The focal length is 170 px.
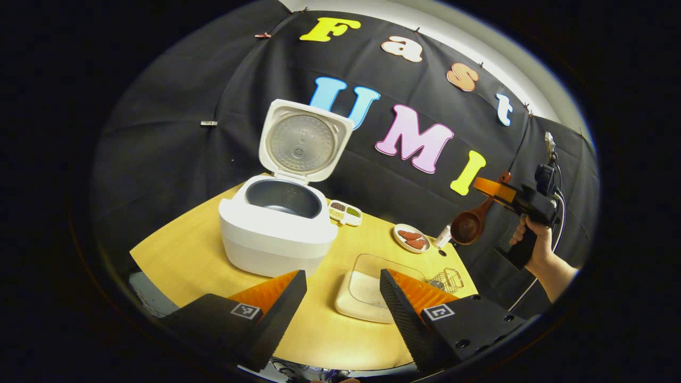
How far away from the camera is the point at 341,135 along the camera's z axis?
44.7 cm

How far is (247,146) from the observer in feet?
2.683

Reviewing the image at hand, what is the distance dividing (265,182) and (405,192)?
69.8 centimetres

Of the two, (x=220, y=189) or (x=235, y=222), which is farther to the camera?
(x=220, y=189)

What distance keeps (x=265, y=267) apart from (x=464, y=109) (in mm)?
1133

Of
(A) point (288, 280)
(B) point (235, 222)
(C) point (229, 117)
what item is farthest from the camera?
(C) point (229, 117)

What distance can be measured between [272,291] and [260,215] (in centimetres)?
19.5

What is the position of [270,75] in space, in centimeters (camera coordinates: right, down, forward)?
(-37.4, -73.0, 63.6)

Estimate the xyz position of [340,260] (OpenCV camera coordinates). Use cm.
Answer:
(0.0, 22.3, 47.1)

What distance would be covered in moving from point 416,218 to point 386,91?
31.58 inches

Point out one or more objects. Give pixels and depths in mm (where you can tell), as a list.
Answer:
- small wire rack [446, 279]
- compartmented seasoning tray [346, 213]: 753 mm

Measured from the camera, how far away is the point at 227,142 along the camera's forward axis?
2.556ft

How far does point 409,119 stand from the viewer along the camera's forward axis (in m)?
0.707

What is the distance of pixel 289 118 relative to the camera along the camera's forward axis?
1.325ft

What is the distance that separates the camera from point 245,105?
2.325 feet

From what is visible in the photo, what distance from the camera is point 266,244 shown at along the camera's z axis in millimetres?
252

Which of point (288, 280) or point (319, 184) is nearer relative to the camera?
point (288, 280)

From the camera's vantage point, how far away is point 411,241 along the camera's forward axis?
2.259 feet
